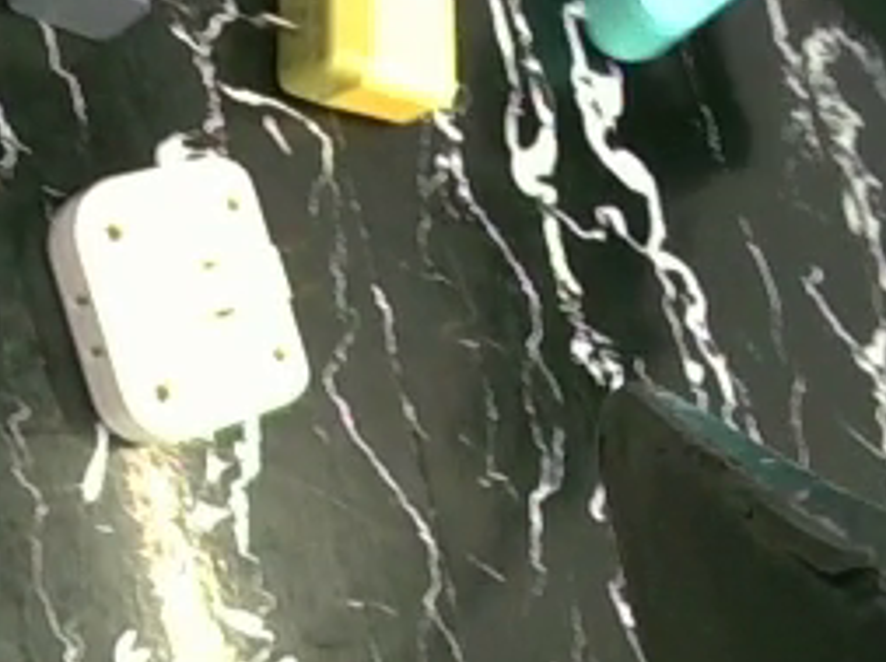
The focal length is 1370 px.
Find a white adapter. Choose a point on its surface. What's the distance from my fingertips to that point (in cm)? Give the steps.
Where the fingertips would meet: pixel (236, 414), depth ≈ 14.9 cm
White adapter: pixel (183, 302), depth ≈ 33.2 cm
Forward = object depth − fingertip depth = 33.2 − 14.9 = 18.3 cm
Right of the fingertips ≈ -1.5 cm
Down from the fingertips ≈ -0.3 cm
Straight-line distance = √(forward² + right² + down²) = √(18.3² + (-1.5)² + (-0.3)²) = 18.4 cm
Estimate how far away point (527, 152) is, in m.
0.437
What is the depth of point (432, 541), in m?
0.381
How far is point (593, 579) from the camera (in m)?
0.412
